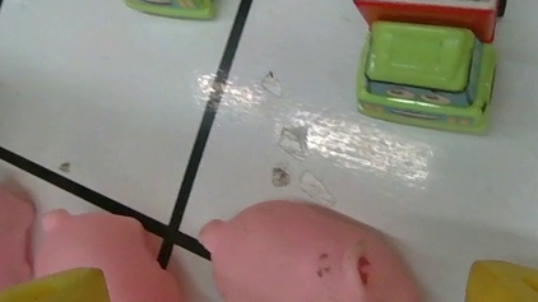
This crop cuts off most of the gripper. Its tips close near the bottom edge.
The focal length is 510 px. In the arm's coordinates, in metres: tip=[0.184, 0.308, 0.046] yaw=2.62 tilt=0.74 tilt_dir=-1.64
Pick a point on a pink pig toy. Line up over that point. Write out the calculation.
Pink pig toy: pixel (309, 275)
Going straight down, the gripper lands at: (313, 278)
Offset right in the picture ≈ 0.000 m
Offset up in the picture ≈ 0.001 m
Picture right, in the arm's axes = (cos(yaw), sin(yaw)) = (cos(2.62), sin(2.62)) = (-0.867, 0.498)
Picture up, in the arm's axes = (-sin(yaw), cos(yaw)) = (-0.498, -0.867)
Move = offset right × picture right + offset up × picture up = 0.000 × (-0.867, 0.498) + 0.001 × (-0.498, -0.867) = (0.000, -0.001) m
Goal = tip + move = (0.184, 0.308) + (0.000, -0.001) = (0.184, 0.307) m
Distance to move = √(0.000² + (-0.001)²) = 0.001 m
Lined up before the move (within 0.02 m)? 0.001 < 0.02, so yes
